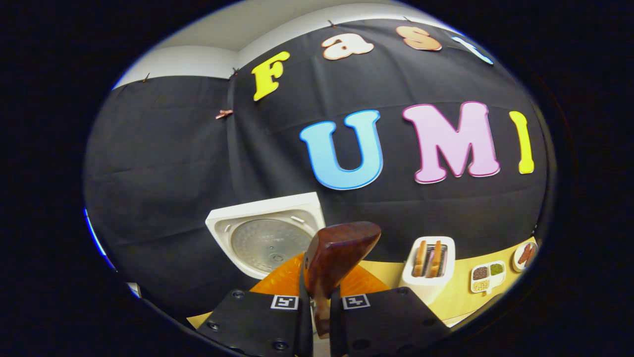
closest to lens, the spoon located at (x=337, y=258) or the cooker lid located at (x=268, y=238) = The spoon
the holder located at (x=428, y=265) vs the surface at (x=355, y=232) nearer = The surface at (x=355, y=232)
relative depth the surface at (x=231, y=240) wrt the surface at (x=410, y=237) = -0.254 m
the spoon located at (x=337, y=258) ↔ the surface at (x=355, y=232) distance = 0.016 m
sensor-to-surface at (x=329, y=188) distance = 0.654 m
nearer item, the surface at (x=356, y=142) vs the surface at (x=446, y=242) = The surface at (x=446, y=242)
